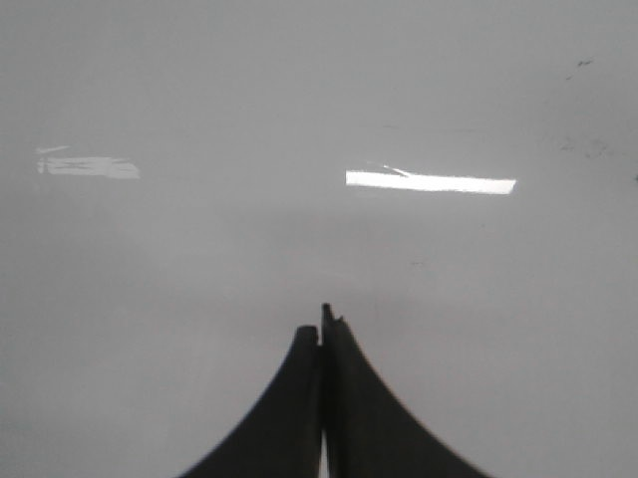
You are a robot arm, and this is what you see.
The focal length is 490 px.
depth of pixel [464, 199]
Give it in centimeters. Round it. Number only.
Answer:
35
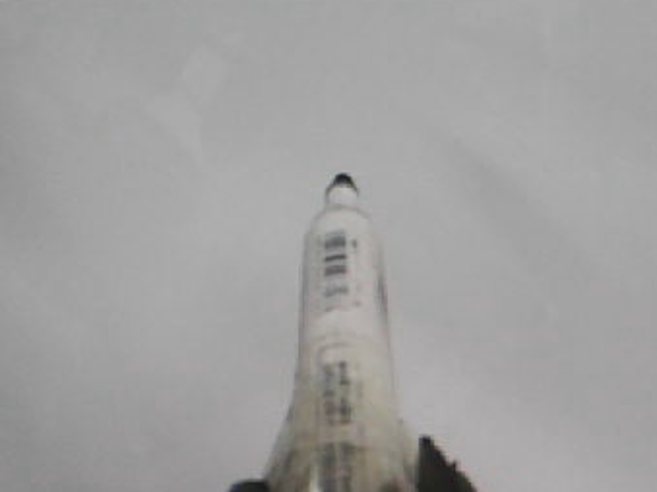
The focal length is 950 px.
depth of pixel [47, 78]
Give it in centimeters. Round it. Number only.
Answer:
37
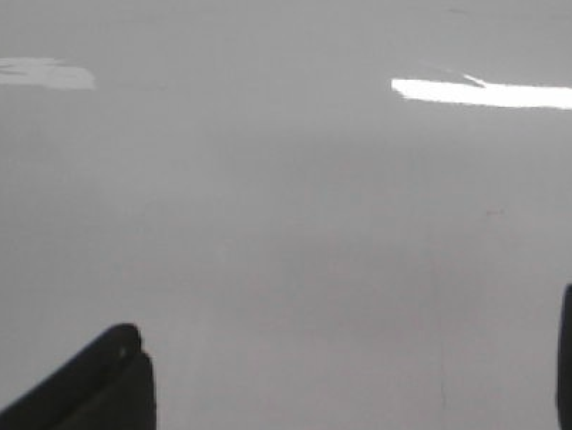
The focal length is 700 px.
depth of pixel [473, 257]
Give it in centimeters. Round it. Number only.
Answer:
34
